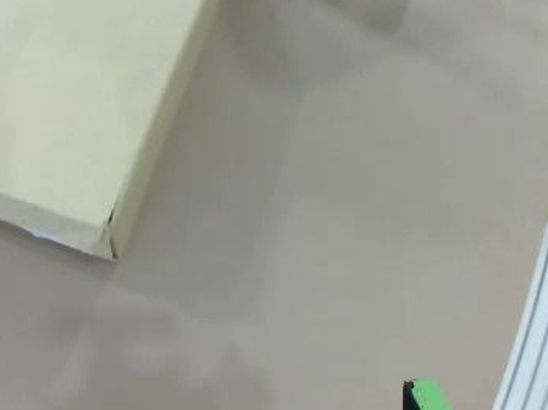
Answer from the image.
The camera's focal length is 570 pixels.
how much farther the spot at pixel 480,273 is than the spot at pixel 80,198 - 18.6 centimeters.
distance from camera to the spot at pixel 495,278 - 48.7 centimeters.
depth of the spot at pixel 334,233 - 46.0 centimeters.
